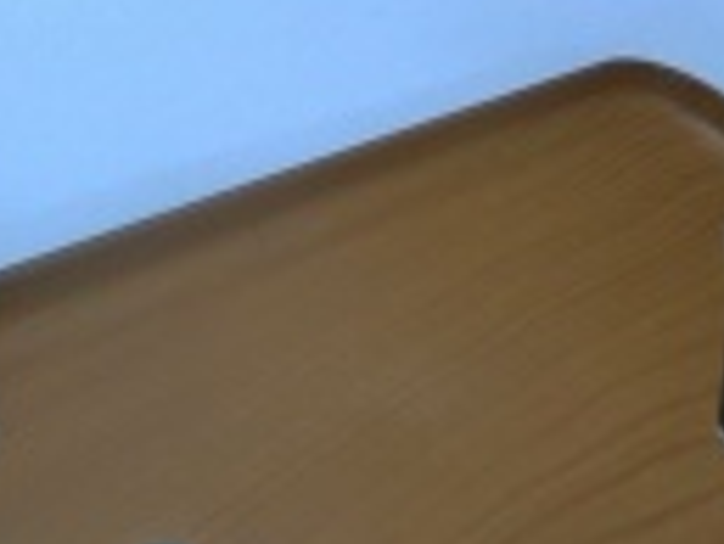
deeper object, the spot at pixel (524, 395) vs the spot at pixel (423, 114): the spot at pixel (423, 114)
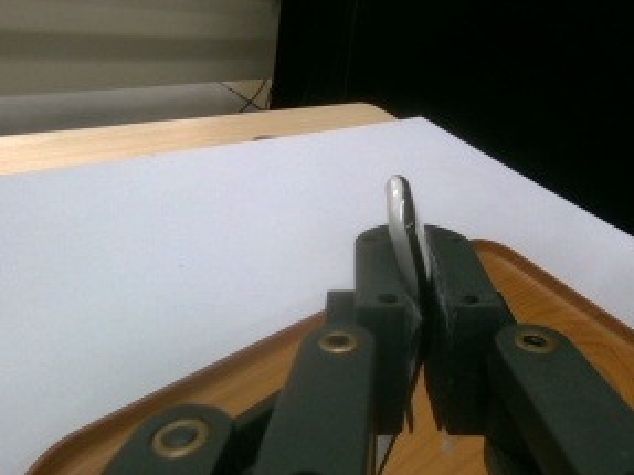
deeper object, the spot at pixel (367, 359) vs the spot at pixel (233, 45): the spot at pixel (233, 45)
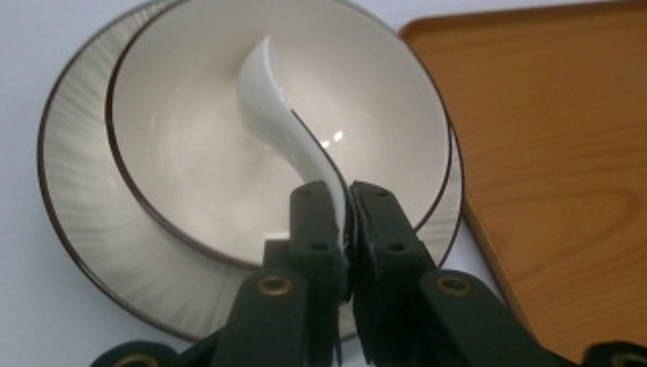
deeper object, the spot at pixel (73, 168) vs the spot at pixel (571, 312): the spot at pixel (571, 312)
